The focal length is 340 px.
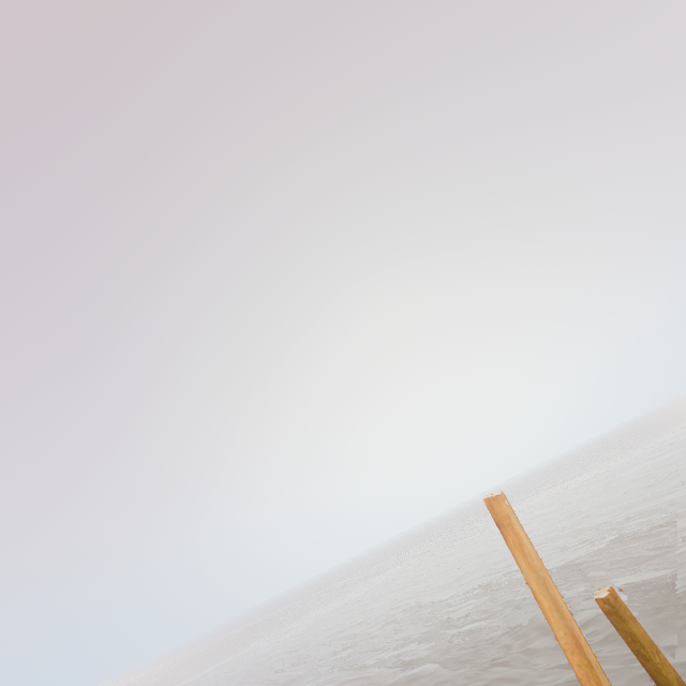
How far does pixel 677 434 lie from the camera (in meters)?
65.4

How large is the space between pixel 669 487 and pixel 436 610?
23156mm

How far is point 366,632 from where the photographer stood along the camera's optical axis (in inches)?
1275

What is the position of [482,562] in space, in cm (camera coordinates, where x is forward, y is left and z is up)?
(3797, -1548, -2426)

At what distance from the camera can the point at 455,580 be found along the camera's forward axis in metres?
35.8

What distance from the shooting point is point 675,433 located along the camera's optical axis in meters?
69.0

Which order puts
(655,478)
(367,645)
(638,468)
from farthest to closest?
(638,468), (655,478), (367,645)

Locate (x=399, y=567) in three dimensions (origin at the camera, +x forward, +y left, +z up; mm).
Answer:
(77125, -12653, -50493)

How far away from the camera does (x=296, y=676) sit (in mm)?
29188

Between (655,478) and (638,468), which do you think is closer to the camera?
(655,478)

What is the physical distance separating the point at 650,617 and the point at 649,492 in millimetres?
25826

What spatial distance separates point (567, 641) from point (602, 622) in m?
13.8

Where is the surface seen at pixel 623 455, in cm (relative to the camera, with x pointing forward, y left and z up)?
(7856, -6420, -2566)

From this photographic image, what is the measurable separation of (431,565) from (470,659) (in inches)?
1748

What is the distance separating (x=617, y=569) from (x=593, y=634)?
6.92m

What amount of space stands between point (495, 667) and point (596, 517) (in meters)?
25.1

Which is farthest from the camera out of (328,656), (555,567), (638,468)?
(638,468)

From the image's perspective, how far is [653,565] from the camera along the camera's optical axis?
17000mm

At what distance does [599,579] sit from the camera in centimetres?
1848

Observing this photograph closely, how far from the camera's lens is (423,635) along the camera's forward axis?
77.6ft

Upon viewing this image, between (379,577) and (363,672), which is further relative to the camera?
(379,577)

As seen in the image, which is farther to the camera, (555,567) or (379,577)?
(379,577)

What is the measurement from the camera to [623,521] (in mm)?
26922
